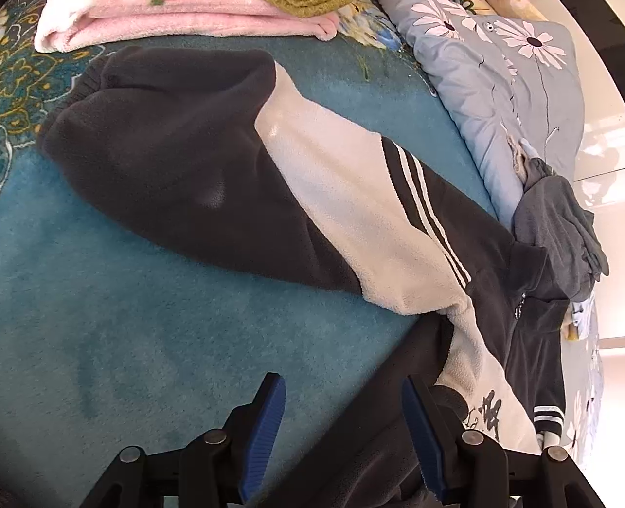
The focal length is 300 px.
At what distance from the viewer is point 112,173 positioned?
11.5 centimetres

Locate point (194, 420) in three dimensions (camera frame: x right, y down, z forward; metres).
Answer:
(-0.067, 0.088, 0.136)

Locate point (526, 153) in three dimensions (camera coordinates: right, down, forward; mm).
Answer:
(411, -220, 460)

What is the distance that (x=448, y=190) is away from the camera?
298mm

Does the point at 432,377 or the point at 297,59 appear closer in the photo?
the point at 432,377

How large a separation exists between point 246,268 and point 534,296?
16.82 inches

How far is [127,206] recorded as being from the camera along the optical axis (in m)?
0.12

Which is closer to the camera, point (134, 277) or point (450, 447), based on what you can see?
point (450, 447)

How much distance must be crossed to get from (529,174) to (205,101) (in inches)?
20.83

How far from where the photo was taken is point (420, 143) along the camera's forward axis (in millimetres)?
331

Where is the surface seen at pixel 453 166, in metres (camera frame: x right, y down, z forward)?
(0.188, -0.126, 0.365)

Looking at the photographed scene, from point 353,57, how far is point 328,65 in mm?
59

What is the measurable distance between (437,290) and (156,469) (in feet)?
0.72

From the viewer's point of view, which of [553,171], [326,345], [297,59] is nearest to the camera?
[326,345]

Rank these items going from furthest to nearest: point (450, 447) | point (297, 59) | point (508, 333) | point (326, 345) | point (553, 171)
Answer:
point (553, 171) > point (508, 333) > point (297, 59) > point (326, 345) > point (450, 447)

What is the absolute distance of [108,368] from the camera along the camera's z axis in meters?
0.12

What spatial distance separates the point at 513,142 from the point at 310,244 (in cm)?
47.4

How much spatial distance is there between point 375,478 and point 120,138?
242mm

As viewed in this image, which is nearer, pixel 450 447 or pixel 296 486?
pixel 450 447

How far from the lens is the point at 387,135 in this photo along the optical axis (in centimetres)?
29.6

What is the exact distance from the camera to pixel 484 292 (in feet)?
1.00

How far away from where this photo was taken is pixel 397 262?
21.5cm

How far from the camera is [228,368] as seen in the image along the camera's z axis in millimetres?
156
